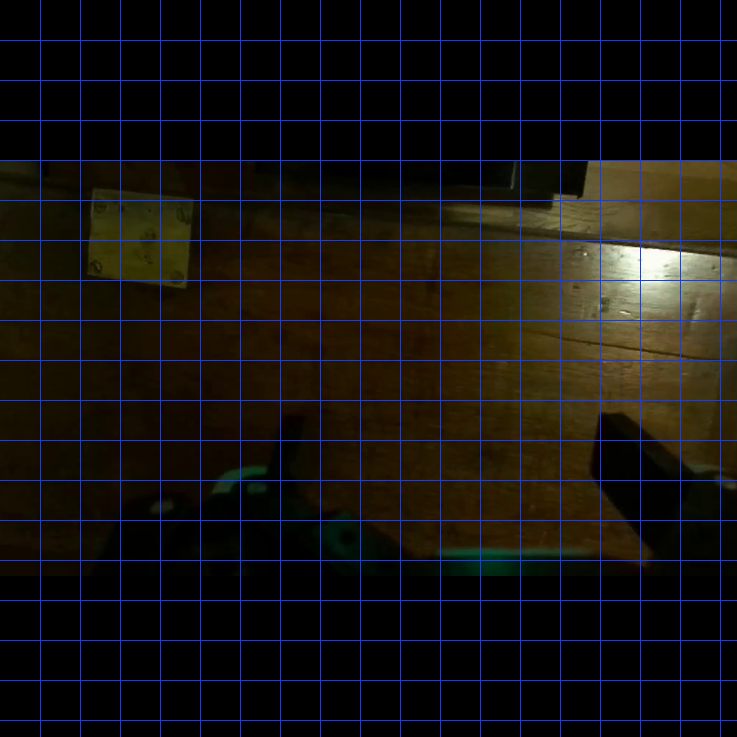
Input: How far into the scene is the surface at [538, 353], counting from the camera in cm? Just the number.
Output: 39
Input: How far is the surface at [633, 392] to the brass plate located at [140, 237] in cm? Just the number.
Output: 38
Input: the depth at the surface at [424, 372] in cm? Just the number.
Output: 40
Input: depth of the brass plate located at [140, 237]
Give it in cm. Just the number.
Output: 40
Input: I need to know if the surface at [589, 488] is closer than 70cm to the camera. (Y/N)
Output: Y
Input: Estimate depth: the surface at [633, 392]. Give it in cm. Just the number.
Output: 39
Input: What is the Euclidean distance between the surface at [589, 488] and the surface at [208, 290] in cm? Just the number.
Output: 32
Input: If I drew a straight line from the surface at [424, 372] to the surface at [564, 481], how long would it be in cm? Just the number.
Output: 13
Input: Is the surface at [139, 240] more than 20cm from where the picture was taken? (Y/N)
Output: Y
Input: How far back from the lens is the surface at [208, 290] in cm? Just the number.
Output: 40
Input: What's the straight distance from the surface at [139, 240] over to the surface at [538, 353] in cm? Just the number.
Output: 31
